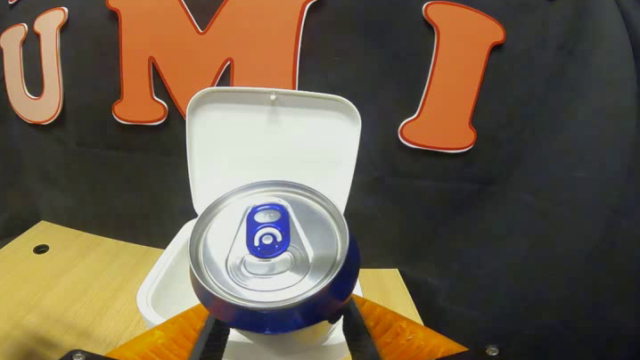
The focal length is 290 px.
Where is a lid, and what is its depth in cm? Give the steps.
Position in the image: (267, 133)
Edges: (187, 150), (356, 150)
Span in pixels = 356 − 187 = 169 px
Physical span ≈ 19.1 cm
Depth = focal length × physical span ÷ span in pixels = 290 × 19.1 ÷ 169 = 32.8 cm
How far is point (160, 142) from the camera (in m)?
0.48
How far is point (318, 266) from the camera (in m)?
0.09
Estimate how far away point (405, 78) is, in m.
0.38
